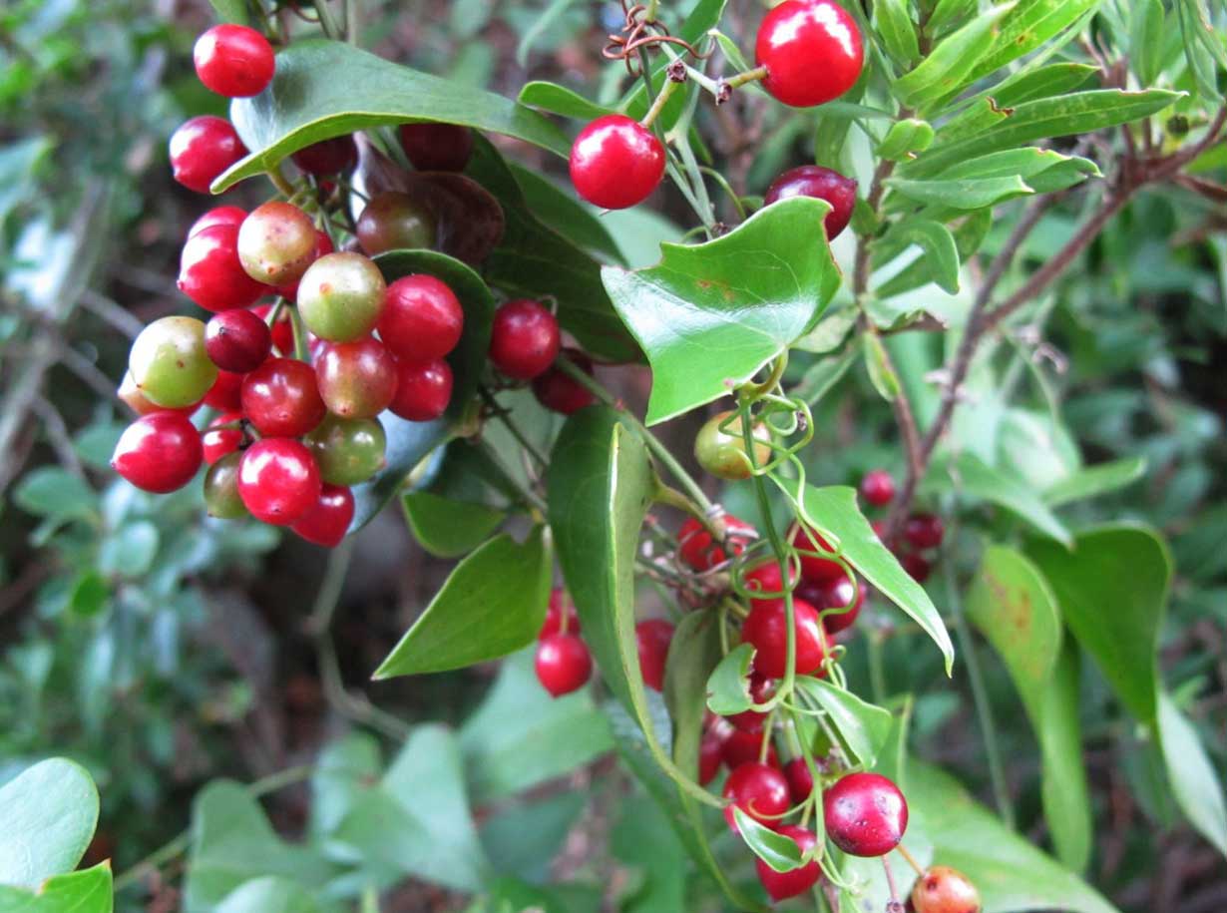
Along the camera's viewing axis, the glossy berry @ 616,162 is 12.3cm out.
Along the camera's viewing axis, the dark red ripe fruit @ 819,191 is 12.6cm out.
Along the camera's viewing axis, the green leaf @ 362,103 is 12.4cm out.
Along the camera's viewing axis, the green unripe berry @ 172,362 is 13.1cm out.
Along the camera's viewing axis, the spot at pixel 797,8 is 12.1cm out.
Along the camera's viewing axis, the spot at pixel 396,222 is 13.6cm out.
